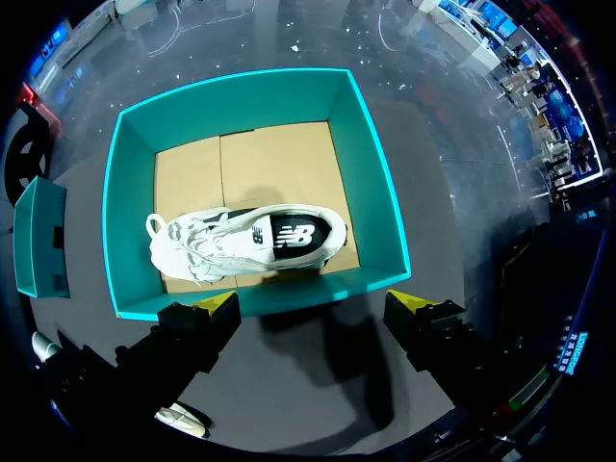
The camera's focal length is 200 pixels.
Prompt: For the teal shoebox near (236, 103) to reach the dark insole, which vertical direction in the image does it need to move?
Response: down

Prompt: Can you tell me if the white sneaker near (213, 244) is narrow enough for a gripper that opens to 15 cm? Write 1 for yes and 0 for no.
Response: 1

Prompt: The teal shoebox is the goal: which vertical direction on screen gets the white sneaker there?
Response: up

